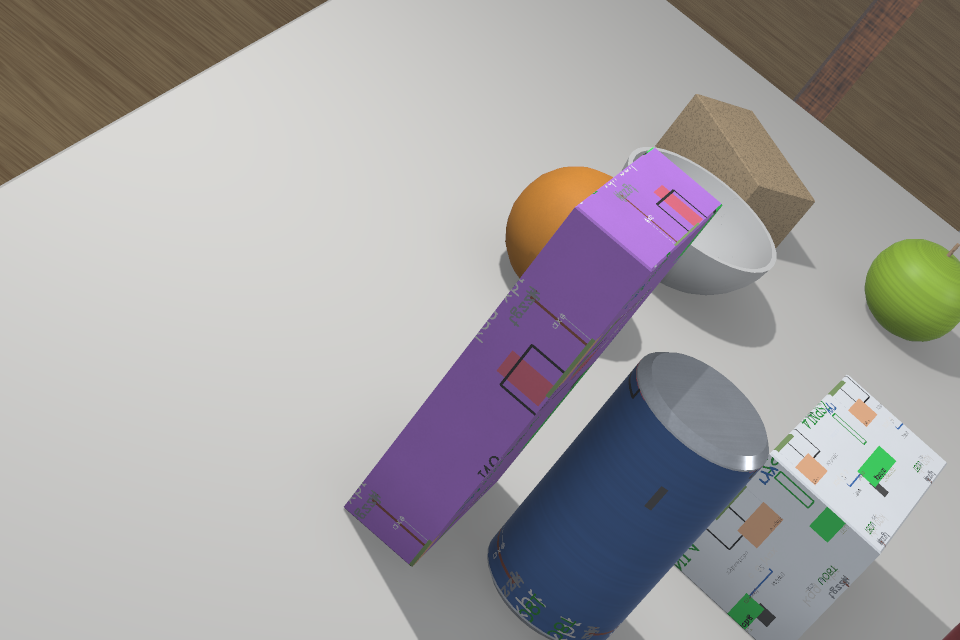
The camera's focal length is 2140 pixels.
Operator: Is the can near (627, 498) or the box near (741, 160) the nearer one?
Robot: The can.
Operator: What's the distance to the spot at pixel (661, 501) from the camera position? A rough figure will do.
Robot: 86 centimetres.
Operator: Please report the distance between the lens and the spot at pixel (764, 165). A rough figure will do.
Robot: 132 centimetres.
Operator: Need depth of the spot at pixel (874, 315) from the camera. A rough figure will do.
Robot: 135 centimetres.
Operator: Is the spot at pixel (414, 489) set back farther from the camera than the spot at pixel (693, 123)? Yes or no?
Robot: No.
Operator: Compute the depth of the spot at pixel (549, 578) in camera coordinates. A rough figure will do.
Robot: 89 centimetres.
